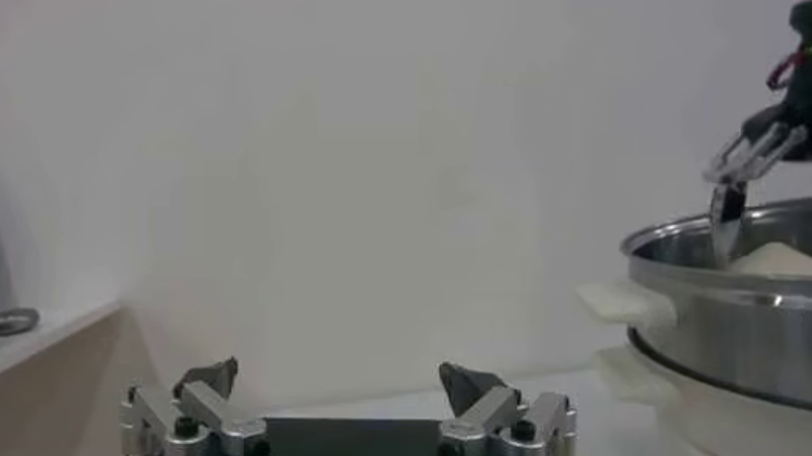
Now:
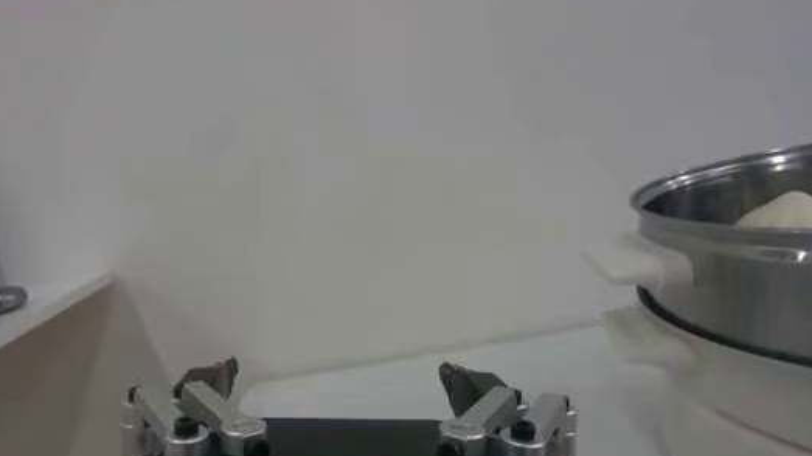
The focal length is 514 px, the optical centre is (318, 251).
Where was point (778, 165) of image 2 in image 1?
[758, 218]
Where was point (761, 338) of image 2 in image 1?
[741, 378]
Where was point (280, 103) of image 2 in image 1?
[292, 143]
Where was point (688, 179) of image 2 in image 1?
[676, 228]
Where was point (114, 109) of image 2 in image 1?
[134, 143]
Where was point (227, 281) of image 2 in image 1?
[233, 312]
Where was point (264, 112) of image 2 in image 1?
[277, 151]
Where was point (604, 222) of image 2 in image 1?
[601, 268]
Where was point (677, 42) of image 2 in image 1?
[668, 101]
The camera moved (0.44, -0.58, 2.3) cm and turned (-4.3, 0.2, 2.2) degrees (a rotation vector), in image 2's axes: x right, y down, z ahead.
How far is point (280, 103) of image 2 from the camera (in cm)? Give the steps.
Match in image 1: (292, 143)
Lens distortion: small
Corrected for the turn = (292, 143) rotated by (4.3, -0.2, -2.2) degrees = (285, 103)
Parallax in x = 285 − 280 = 5 px, too small to triangulate
Depth by eye ≈ 67.2 cm
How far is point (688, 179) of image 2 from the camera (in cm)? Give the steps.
Match in image 1: (676, 228)
Lens distortion: small
Corrected for the turn = (676, 228) rotated by (4.3, -0.2, -2.2) degrees = (674, 175)
Parallax in x = 674 − 688 = -14 px
Pixels from centre = 674 − 318 = 356 px
Depth = (focal length × move right − pixels from centre × move ahead) / parallax = (514 × 0.44 − 356 × 2.3) / (-14) = (226.16 − 818.8) / (-14) = -592.64 / (-14) = 42.3 cm
